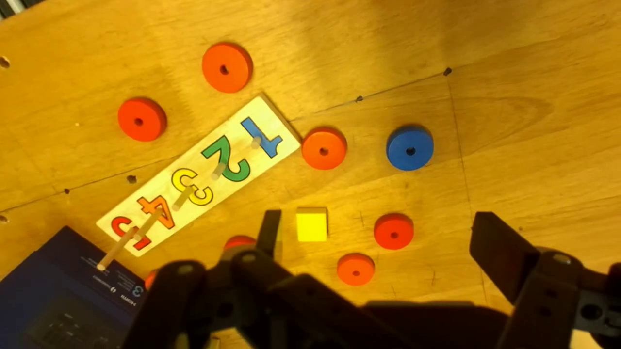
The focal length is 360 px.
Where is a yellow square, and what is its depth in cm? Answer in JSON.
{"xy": [311, 225], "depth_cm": 33.3}
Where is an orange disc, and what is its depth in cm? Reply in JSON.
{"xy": [355, 269], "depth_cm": 35.7}
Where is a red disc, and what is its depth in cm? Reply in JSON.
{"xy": [394, 231], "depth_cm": 33.1}
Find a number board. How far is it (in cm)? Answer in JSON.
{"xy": [198, 175], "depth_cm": 31.3}
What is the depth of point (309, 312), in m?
0.08
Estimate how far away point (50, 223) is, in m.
0.37
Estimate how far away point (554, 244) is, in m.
0.34
